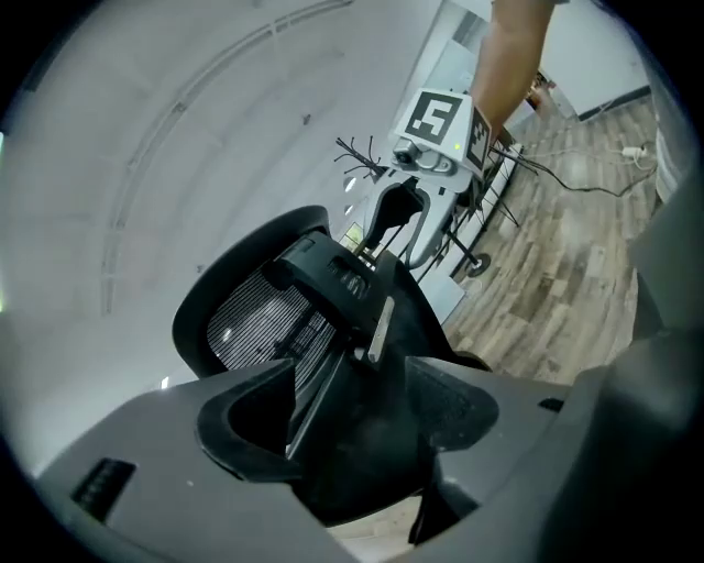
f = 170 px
* **the surface at x=504, y=277-the surface at x=491, y=345 closer to camera:** The surface at x=491, y=345
* **the surface at x=464, y=329-the surface at x=442, y=219 closer to camera:** The surface at x=442, y=219
* **the surface at x=450, y=306-the surface at x=504, y=330 closer to camera:** The surface at x=504, y=330
* **sensor-to-surface at x=430, y=188 distance:** 0.17 m
* **measured distance the surface at x=504, y=330 to the surface at x=430, y=188:** 1.75 m
